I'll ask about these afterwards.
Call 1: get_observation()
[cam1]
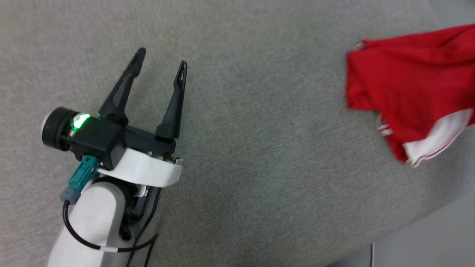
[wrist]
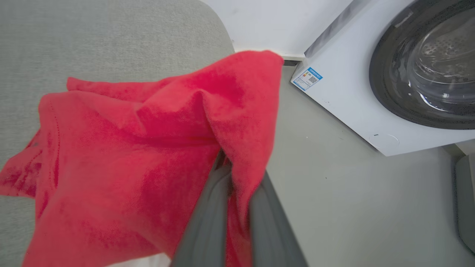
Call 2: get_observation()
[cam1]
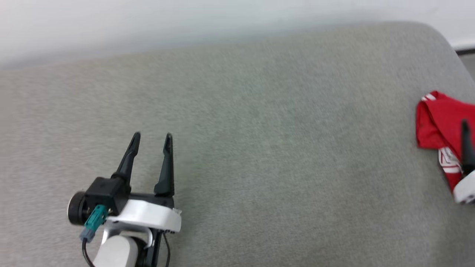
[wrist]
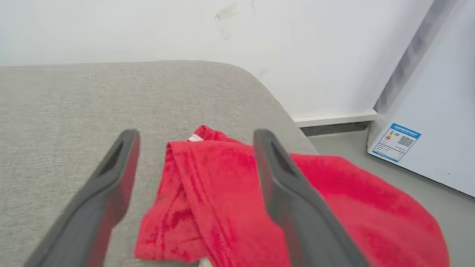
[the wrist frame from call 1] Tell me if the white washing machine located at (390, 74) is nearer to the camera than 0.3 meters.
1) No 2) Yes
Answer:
1)
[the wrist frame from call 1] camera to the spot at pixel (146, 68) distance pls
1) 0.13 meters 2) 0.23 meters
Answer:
2)
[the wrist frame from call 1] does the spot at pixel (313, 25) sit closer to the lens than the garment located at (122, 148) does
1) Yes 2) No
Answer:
2)
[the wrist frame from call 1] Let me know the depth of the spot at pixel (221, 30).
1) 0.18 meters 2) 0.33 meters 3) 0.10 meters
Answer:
2)
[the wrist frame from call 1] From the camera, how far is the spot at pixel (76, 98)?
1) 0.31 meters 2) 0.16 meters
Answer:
2)
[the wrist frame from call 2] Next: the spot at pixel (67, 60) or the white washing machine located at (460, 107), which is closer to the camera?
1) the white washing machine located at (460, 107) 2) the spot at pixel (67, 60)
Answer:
2)
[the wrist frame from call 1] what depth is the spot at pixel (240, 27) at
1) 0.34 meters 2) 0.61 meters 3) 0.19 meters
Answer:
2)
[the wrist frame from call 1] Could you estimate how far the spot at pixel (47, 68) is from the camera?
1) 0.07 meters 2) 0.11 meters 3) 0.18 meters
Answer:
3)
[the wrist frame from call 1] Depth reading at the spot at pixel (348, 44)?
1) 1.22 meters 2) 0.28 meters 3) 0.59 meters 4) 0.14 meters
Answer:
3)
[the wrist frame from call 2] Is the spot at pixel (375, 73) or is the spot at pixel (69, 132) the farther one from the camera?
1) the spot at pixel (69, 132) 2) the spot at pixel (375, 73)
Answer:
2)
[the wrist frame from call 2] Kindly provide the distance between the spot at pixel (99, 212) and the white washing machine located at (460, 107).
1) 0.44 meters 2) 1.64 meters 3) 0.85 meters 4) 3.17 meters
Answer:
3)
